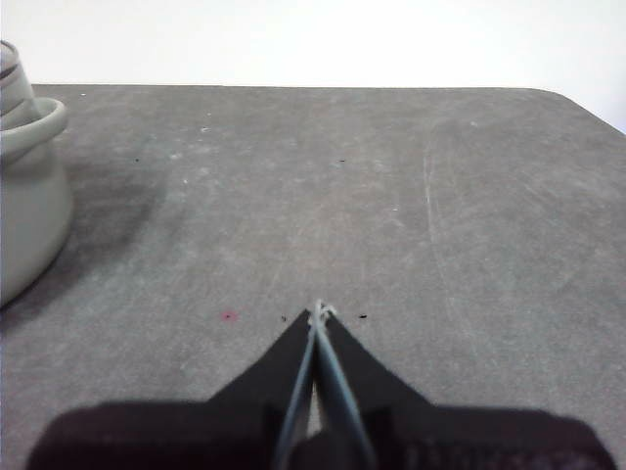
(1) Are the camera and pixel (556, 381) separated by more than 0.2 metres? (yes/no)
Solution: yes
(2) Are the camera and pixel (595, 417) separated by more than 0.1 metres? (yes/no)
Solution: yes
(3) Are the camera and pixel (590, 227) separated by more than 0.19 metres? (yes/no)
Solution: yes
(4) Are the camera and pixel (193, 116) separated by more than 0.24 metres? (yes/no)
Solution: yes
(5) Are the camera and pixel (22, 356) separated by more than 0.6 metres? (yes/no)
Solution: no
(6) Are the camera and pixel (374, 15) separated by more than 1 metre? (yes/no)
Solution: no
